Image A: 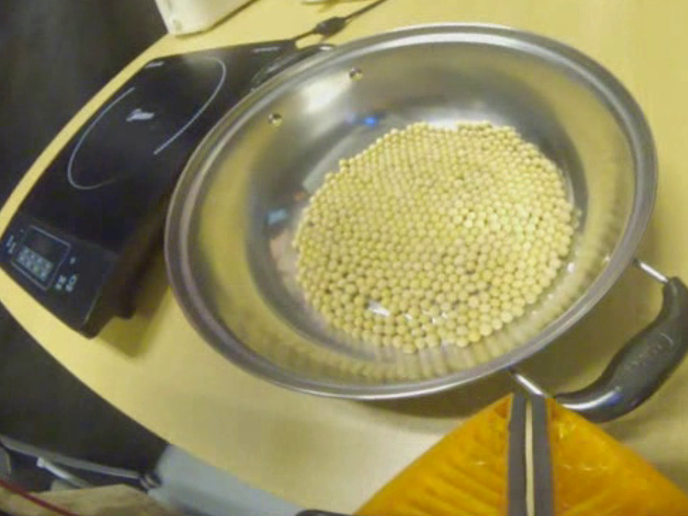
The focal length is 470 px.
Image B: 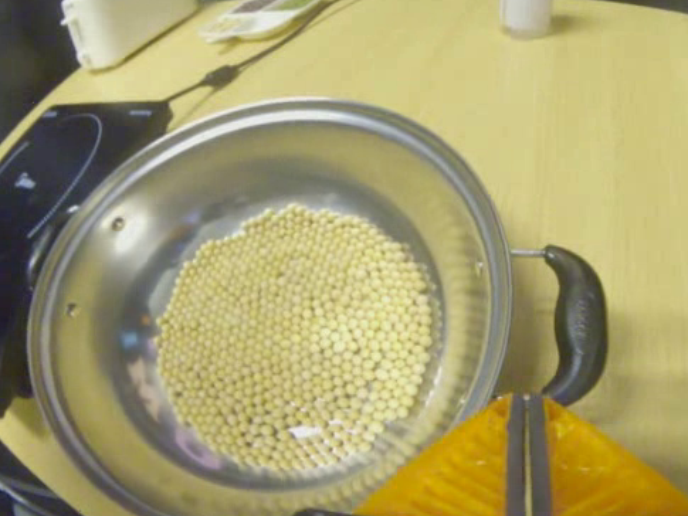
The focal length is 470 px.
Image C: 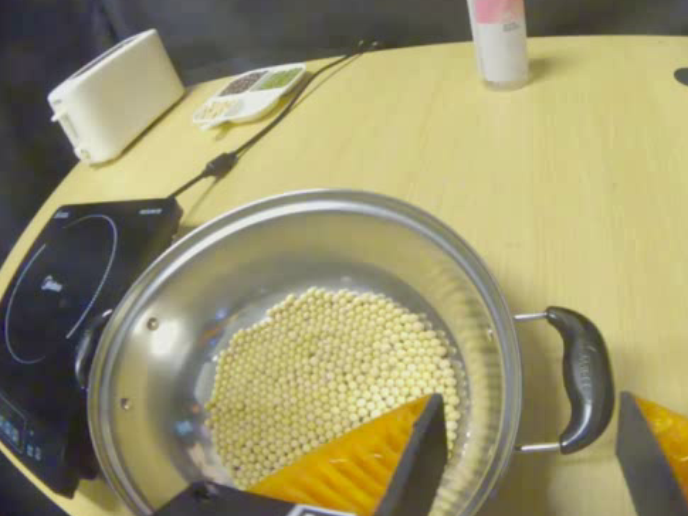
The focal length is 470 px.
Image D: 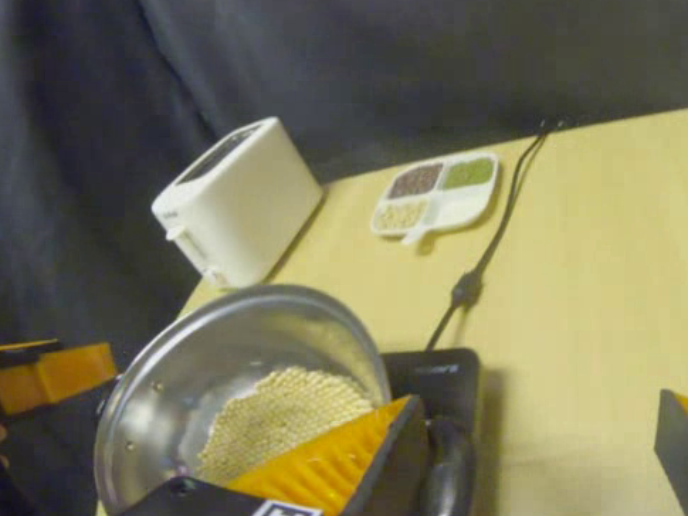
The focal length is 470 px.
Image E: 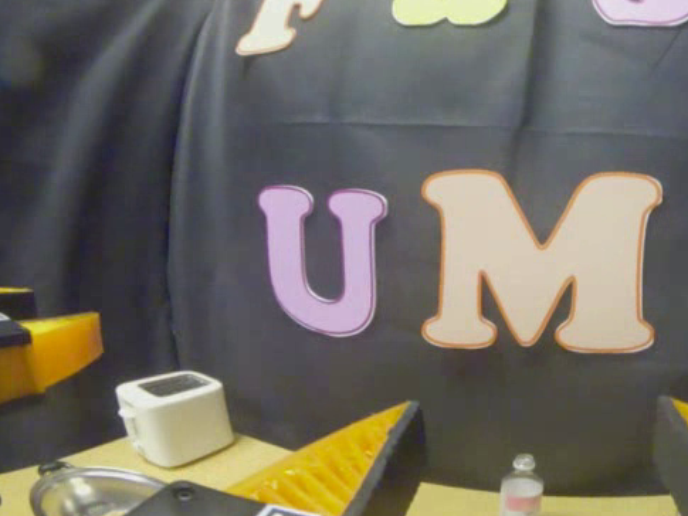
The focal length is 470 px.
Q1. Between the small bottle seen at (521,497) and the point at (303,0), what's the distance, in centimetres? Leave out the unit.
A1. 109.0

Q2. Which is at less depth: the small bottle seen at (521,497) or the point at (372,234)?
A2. small bottle seen at (521,497)

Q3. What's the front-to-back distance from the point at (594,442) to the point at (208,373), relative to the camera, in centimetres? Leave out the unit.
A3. 40.3

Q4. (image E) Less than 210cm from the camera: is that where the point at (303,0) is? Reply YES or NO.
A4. YES

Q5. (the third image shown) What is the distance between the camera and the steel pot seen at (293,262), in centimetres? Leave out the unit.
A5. 34.3

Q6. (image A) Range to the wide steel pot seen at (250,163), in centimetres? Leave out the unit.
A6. 31.4

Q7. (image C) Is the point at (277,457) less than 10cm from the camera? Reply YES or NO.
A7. NO

